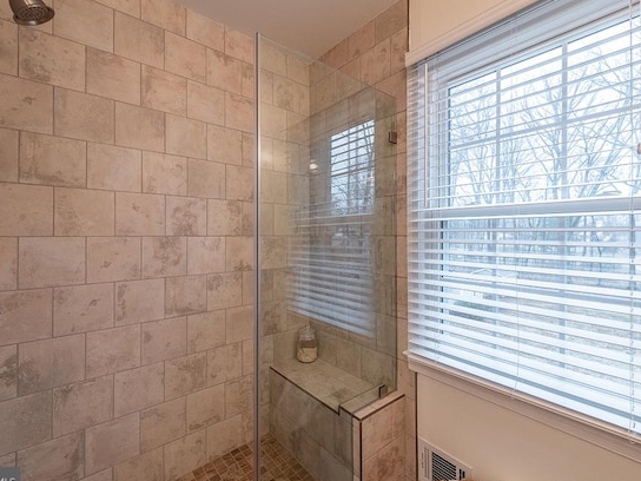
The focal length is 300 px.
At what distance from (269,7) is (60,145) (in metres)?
1.18

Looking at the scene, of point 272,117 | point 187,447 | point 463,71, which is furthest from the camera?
point 187,447

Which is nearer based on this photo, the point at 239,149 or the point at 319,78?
the point at 319,78

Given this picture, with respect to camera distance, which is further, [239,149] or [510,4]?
[239,149]

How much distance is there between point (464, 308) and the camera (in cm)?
125

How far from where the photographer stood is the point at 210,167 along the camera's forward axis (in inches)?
65.0

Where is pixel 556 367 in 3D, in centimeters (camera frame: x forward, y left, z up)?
(102, -78, -42)

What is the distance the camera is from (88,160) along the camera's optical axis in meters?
1.29

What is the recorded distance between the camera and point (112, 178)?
4.43 ft

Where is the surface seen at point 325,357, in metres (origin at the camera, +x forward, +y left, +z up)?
(1.31, -0.02, -0.50)

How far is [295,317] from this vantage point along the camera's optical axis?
1.18 meters

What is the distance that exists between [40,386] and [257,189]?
118 cm

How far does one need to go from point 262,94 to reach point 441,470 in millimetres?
1680

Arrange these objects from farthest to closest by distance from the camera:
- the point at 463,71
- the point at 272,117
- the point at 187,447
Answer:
the point at 187,447 > the point at 463,71 > the point at 272,117

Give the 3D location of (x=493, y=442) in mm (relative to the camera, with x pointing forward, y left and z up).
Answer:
(1155, -650, -762)

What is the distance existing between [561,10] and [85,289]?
6.76ft

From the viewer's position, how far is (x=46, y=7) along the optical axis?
93cm

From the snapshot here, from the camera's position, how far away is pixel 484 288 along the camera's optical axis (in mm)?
1188

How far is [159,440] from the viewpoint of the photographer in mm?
1460

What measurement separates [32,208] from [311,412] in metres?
1.36

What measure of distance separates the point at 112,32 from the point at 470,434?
7.54 ft

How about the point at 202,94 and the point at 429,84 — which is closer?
the point at 429,84

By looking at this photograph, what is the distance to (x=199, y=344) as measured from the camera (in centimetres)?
161
